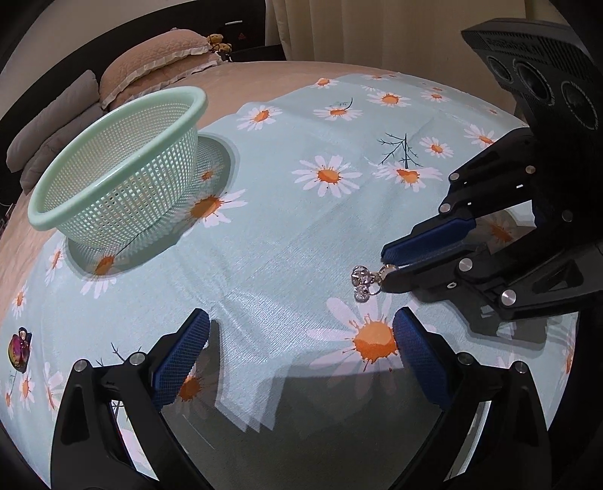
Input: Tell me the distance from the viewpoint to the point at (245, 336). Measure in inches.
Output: Approximately 4.4 inches.
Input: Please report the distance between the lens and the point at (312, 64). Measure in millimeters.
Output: The depth is 576 millimeters.
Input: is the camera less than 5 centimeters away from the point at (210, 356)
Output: nope
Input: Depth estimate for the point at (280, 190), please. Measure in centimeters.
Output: I'd say 17.6 centimeters.
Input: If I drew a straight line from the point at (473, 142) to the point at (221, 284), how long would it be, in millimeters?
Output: roughly 319 millimeters
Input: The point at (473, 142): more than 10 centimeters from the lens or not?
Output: yep
